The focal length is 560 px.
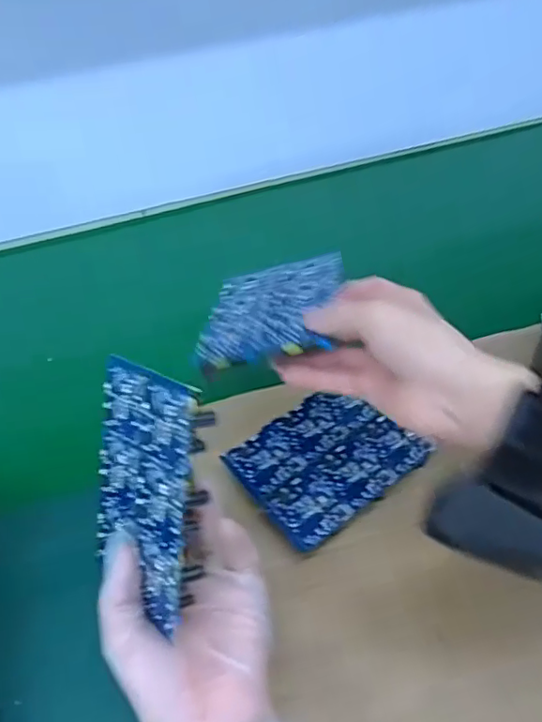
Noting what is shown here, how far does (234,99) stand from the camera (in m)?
1.196

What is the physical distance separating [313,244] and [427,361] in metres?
0.994

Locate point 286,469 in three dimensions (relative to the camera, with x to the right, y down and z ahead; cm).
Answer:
(1.1, 7.8, 40.6)

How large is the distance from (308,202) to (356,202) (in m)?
0.114

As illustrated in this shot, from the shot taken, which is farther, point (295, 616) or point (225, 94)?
point (225, 94)

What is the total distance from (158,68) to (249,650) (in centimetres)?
125.7

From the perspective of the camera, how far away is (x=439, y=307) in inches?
44.82

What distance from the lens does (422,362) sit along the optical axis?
28.7 centimetres

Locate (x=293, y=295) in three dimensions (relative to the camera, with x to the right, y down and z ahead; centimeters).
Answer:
(1.6, -4.6, 39.8)

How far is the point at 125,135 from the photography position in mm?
1257

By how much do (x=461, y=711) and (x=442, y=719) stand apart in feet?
0.040

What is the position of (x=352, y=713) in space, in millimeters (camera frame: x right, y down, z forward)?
(47, 203, 325)

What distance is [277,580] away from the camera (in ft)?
1.193

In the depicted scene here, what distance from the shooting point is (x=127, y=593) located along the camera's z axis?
299 millimetres

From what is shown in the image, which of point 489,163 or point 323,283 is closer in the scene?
point 323,283

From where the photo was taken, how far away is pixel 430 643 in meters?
0.340

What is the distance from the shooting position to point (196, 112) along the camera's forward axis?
123.4cm

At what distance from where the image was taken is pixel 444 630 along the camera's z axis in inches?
13.46

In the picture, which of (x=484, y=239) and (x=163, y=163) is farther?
(x=163, y=163)

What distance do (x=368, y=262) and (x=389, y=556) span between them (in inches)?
35.42

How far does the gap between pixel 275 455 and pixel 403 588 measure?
0.124 m

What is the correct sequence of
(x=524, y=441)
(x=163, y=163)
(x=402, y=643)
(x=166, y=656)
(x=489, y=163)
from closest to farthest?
(x=524, y=441) < (x=166, y=656) < (x=402, y=643) < (x=489, y=163) < (x=163, y=163)

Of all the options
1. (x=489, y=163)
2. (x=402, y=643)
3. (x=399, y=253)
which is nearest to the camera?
(x=402, y=643)
